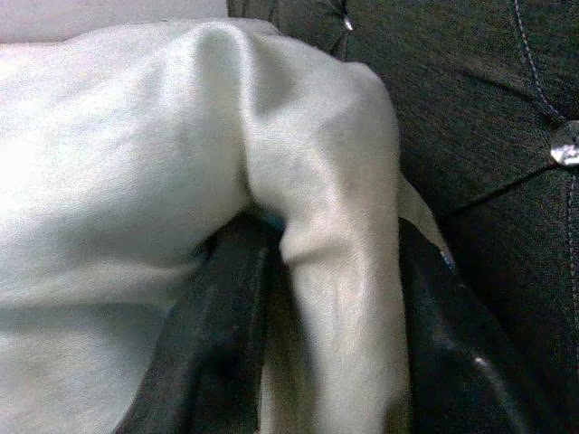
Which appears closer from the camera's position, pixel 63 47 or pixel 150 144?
pixel 150 144

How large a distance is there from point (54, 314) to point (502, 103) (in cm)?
19.6

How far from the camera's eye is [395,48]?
255 mm

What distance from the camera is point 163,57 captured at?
7.9 cm

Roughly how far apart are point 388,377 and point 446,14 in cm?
21.0

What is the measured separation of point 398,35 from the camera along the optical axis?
0.822 feet

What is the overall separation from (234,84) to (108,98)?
2.6cm

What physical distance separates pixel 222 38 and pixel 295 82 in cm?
1.7

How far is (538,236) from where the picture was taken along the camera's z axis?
0.563 feet

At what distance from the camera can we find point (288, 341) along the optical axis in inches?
3.09

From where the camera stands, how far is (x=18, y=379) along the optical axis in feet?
0.275

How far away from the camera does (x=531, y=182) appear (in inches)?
6.70

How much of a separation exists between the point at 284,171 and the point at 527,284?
6.57 inches

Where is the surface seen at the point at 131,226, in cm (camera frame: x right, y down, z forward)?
(-3.0, 0.2, 7.0)

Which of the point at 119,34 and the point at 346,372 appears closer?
the point at 346,372

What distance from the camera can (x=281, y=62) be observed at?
0.080 metres

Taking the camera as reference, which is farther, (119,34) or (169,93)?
(119,34)

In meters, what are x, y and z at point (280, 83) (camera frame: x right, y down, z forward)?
(-0.002, -0.027, 0.078)

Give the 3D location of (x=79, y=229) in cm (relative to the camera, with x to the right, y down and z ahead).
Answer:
(-3.8, 0.3, 6.8)

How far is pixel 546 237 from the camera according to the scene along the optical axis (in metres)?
0.168

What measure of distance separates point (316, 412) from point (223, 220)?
0.135 feet
